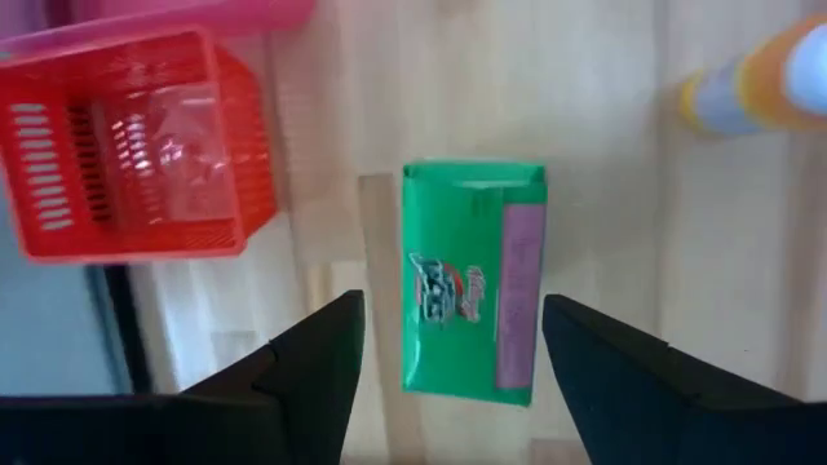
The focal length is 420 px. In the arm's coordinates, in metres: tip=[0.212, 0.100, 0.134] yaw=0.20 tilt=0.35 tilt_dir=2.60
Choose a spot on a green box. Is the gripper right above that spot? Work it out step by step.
Green box: at (471, 277)
Going straight down, the gripper lands at: (462, 299)
Offset right in the picture ≈ 0.002 m
Offset up in the picture ≈ 0.007 m
Picture right, in the arm's axes = (cos(yaw), sin(yaw)) = (cos(0.20), sin(0.20)) = (0.980, 0.199)
Picture up, in the arm's axes = (-sin(yaw), cos(yaw)) = (-0.199, 0.980)
Move = offset right × picture right + offset up × picture up = 0.002 × (0.980, 0.199) + 0.007 × (-0.199, 0.980) = (0.001, 0.007) m
Goal = tip + move = (0.212, 0.100) + (0.001, 0.007) = (0.213, 0.107) m
Length of the move = √(0.001² + 0.007²) = 0.007 m
Lined up (within 0.02 m)? 0.007 < 0.02, so yes
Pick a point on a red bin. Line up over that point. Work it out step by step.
Red bin: at (136, 142)
Going straight down, the gripper lands at: (462, 299)
Offset right in the picture ≈ -0.236 m
Offset up in the picture ≈ 0.063 m
Picture right, in the arm's axes = (cos(yaw), sin(yaw)) = (cos(0.20), sin(0.20)) = (0.980, 0.199)
Picture up, in the arm's axes = (-sin(yaw), cos(yaw)) = (-0.199, 0.980)
Move = offset right × picture right + offset up × picture up = -0.236 × (0.980, 0.199) + 0.063 × (-0.199, 0.980) = (-0.244, 0.015) m
Goal = tip + move = (0.212, 0.100) + (-0.244, 0.015) = (-0.032, 0.115) m
Length of the move = √((-0.244)² + 0.015²) = 0.244 m
Lined up already (within 0.02 m)? 0.244 ≥ 0.02, so no
